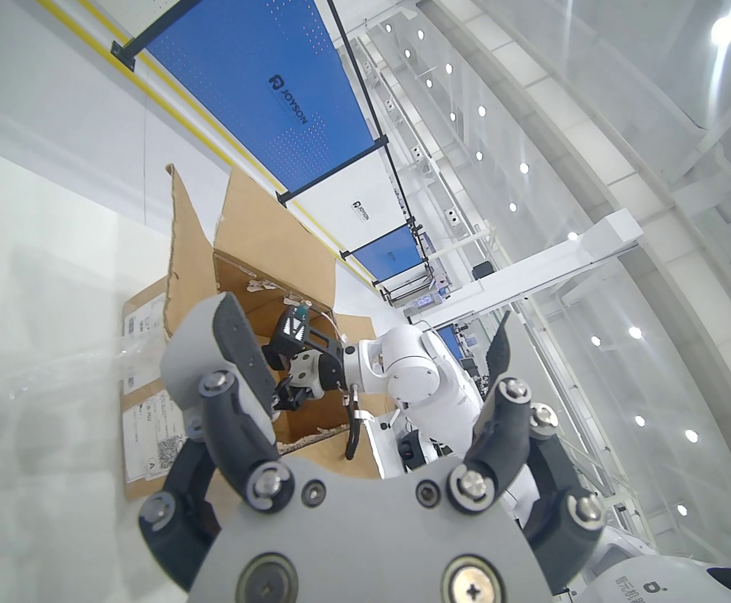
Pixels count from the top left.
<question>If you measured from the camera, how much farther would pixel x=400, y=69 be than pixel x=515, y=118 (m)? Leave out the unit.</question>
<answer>1.36</answer>
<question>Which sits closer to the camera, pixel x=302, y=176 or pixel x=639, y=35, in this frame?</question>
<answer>pixel x=302, y=176</answer>
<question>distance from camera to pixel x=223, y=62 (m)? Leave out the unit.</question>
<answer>1.57</answer>
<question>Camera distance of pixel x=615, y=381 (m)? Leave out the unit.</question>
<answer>6.51</answer>
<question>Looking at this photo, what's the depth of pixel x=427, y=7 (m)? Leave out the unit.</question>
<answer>7.70</answer>
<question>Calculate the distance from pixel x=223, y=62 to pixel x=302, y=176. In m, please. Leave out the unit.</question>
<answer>1.01</answer>
